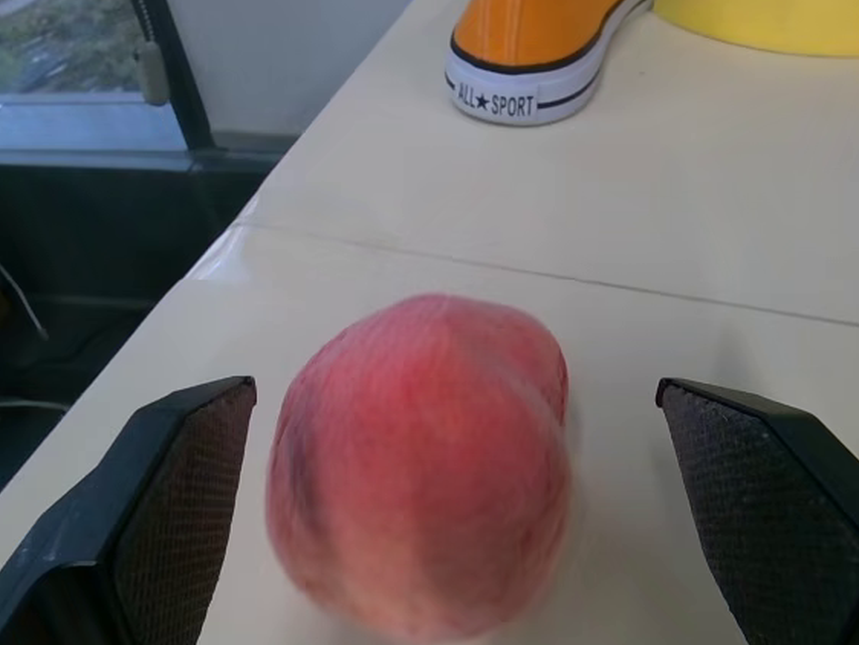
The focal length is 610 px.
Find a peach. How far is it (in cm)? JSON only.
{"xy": [419, 479], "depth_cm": 9.4}
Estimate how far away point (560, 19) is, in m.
0.246
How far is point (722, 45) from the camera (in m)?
0.303
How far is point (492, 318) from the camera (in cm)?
12.4
